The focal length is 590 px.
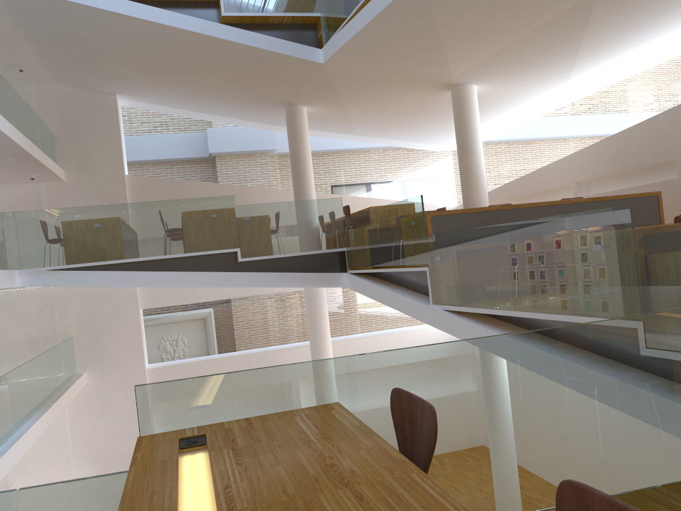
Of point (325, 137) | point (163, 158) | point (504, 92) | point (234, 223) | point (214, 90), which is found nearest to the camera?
point (234, 223)

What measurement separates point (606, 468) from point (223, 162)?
11609mm

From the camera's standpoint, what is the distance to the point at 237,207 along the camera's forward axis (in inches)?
336

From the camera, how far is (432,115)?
38.7 feet

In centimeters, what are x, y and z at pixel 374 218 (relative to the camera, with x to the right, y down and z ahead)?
(44, -49, 780)

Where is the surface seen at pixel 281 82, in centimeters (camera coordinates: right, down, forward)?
(-101, -297, 1016)

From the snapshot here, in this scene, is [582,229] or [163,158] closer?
[582,229]

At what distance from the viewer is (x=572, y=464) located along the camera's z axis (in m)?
2.56

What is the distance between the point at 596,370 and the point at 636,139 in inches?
284

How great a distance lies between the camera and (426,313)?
21.6ft

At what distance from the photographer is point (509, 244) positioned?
5.11 meters

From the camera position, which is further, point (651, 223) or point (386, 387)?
point (651, 223)

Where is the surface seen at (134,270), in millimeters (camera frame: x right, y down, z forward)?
(-2937, 213, 8389)

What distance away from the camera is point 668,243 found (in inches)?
142

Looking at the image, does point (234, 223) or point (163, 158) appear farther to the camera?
point (163, 158)

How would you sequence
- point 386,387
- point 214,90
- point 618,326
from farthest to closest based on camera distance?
point 214,90
point 618,326
point 386,387

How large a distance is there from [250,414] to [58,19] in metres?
8.54

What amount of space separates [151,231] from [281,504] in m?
7.30

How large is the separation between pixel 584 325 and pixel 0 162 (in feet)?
32.0

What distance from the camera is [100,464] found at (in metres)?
12.0

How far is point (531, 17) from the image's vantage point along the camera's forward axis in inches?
280

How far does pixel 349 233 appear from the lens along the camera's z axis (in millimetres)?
8712

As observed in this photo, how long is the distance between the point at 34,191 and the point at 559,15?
1018 centimetres
